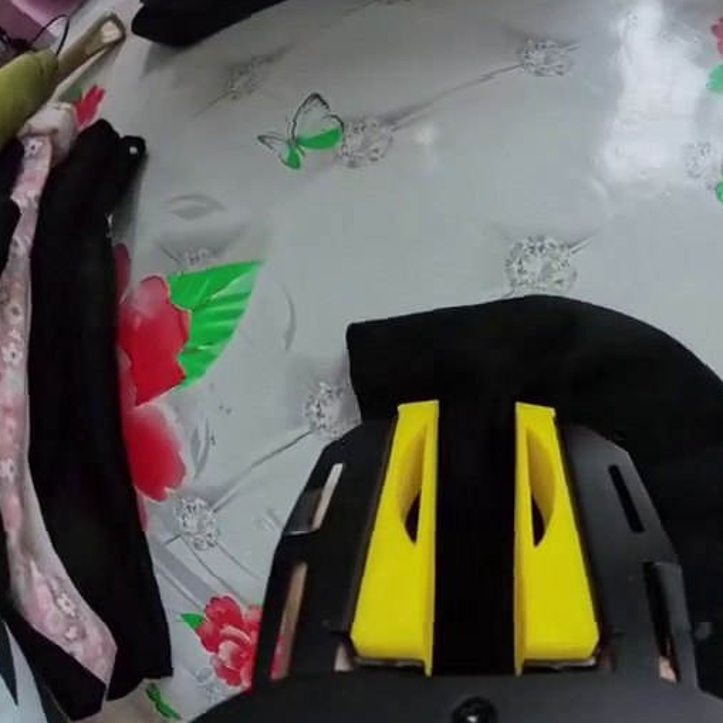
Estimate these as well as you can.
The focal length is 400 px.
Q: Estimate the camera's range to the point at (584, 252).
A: approximately 0.155 metres
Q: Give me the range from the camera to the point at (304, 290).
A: approximately 0.194 metres
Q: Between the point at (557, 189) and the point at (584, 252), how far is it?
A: approximately 0.033 metres
